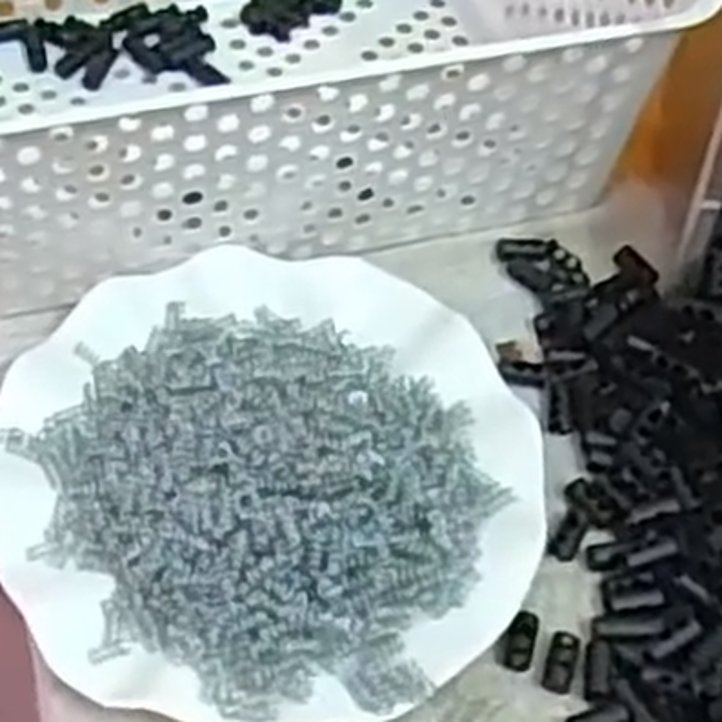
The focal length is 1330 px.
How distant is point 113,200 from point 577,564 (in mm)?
202

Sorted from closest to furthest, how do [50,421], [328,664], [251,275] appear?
[328,664] → [50,421] → [251,275]

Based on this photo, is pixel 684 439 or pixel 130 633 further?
pixel 684 439

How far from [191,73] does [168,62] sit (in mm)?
12

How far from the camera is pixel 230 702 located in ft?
1.309

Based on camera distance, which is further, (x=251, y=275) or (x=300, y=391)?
(x=251, y=275)

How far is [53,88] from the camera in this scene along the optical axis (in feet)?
1.879

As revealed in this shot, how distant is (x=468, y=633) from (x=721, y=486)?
107 millimetres

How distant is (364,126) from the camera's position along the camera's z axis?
0.459 m

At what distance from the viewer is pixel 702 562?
0.451 m

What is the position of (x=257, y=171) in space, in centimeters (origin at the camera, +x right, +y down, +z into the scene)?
(-3.7, -6.7, 46.5)

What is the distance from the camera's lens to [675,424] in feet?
1.551

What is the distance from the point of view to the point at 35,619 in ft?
1.325

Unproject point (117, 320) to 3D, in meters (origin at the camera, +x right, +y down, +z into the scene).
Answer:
(-0.089, -0.014, 0.478)

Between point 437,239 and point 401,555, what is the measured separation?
0.157 m

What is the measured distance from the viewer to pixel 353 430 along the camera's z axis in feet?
1.413

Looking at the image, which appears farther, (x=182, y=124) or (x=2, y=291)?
(x=2, y=291)

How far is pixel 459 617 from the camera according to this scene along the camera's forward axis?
42.5cm

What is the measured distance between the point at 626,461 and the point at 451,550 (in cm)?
7.9

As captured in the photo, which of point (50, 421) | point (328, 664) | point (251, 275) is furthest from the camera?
point (251, 275)

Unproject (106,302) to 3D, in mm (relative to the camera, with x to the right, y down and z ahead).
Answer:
(-93, -21, 479)

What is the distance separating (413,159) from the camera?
49.7 cm

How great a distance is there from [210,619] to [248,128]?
163mm
